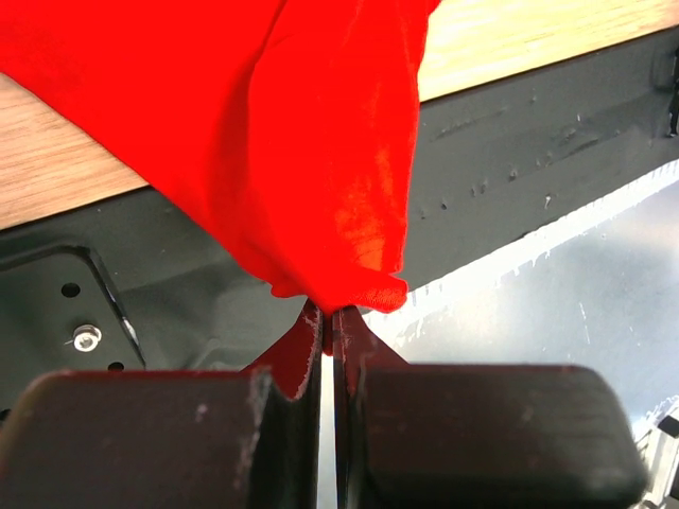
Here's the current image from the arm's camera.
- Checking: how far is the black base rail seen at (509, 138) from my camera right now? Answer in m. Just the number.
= 0.252
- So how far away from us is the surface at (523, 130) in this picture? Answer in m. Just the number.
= 0.255
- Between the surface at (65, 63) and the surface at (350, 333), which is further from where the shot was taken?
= surface at (65, 63)
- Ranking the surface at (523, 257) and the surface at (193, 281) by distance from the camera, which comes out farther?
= surface at (523, 257)
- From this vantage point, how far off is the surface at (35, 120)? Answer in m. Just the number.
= 0.144
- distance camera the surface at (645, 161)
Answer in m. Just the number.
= 0.331
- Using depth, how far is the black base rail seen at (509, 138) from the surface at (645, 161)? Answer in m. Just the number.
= 0.163
